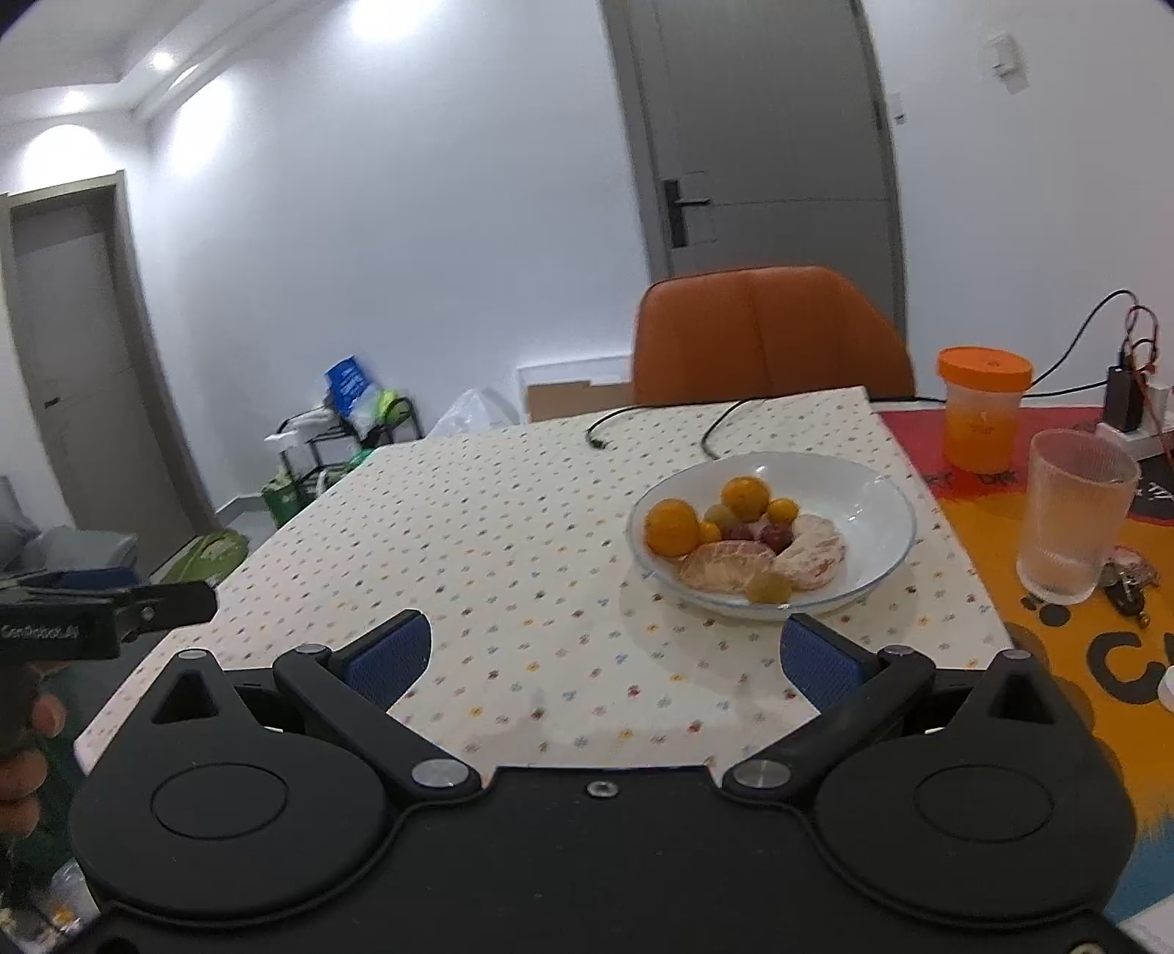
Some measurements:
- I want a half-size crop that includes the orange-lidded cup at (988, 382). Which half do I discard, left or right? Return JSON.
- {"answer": "left"}
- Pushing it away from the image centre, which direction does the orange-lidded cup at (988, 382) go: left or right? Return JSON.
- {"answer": "right"}
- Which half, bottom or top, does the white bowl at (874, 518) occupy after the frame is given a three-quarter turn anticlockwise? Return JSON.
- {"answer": "bottom"}
